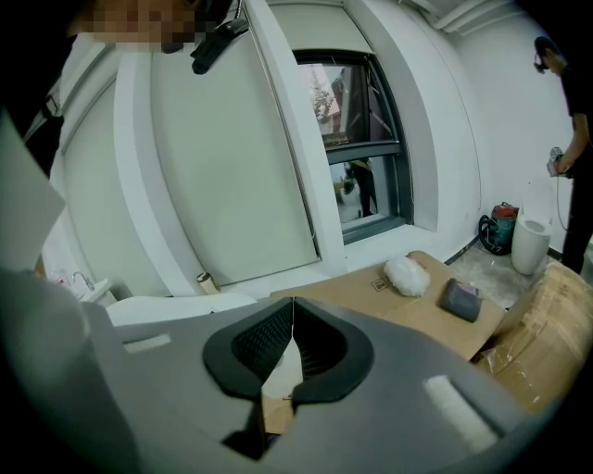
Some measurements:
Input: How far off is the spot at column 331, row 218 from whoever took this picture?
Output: around 0.623 m
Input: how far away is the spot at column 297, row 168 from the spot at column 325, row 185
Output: around 0.229 m
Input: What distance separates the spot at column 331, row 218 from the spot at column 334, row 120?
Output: around 0.885 m
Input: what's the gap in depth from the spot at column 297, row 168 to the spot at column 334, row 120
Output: around 0.205 m
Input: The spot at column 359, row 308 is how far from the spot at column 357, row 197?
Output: around 1.036 m
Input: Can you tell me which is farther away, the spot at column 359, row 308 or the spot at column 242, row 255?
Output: the spot at column 242, row 255
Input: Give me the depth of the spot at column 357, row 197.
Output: around 1.193 m
